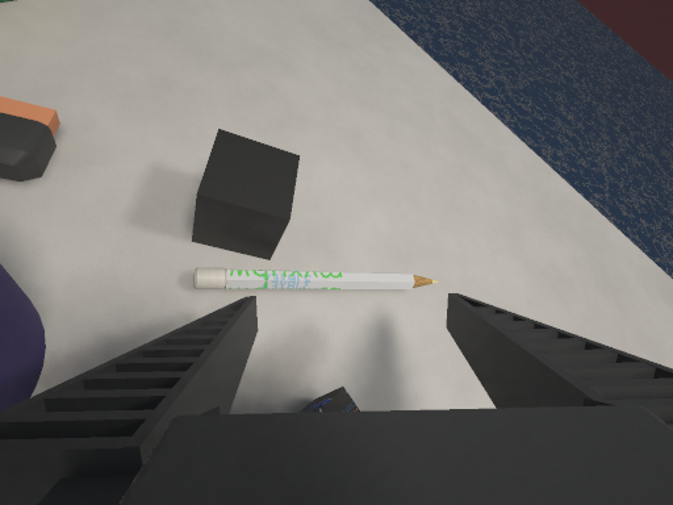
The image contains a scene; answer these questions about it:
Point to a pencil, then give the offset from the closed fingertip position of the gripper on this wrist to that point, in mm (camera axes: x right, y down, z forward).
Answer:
(302, 279), offset (-24, -11, 34)

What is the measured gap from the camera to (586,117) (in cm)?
207.1

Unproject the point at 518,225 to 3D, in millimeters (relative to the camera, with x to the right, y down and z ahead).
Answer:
(146, -22, 294)

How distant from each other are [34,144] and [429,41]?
197.7cm

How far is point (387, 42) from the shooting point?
1.166 feet

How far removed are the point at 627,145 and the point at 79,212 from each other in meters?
2.704

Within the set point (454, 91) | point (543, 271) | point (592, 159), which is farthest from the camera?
point (592, 159)

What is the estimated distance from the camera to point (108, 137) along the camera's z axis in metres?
0.193

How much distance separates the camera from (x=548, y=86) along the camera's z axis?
2081 millimetres

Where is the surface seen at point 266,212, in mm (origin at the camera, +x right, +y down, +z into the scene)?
(-31, -17, 160)

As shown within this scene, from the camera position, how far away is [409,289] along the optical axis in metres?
0.221

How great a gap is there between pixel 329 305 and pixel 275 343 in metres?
0.036

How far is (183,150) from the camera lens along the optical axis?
0.680 ft

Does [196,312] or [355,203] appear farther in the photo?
[355,203]

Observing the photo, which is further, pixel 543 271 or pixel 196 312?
pixel 543 271

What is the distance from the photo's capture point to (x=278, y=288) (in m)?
0.183

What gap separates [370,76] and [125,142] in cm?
20.7

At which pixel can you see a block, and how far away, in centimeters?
(245, 196), 15.9 centimeters

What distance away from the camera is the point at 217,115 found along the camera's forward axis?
22.9 centimetres

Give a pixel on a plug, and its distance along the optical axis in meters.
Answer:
(25, 140), 0.157 meters
